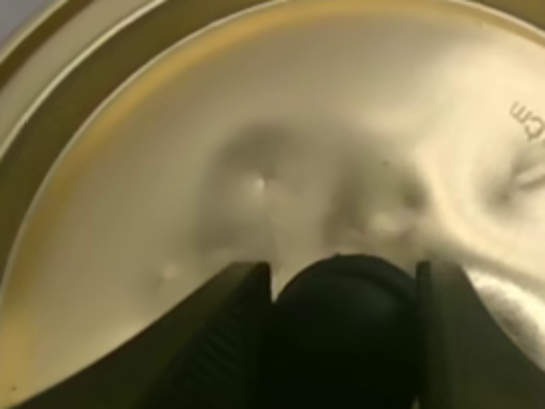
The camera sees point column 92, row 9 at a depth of 0.15 metres.
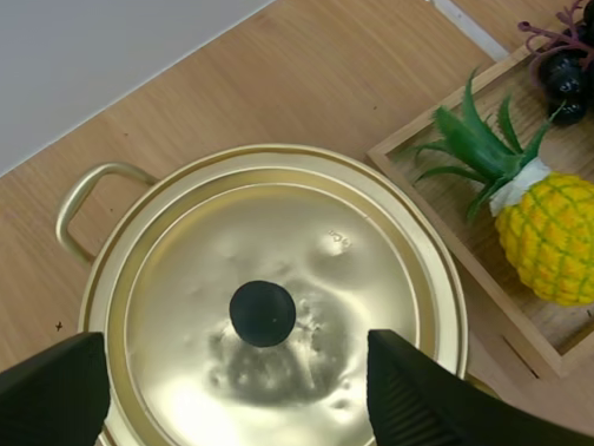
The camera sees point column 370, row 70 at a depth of 0.33 metres.
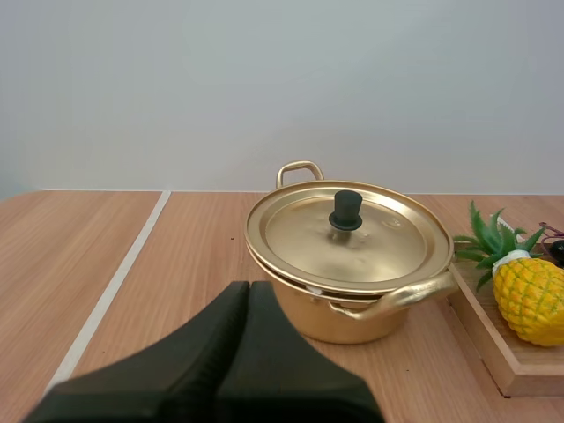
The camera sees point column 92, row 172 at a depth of 0.48 metres.
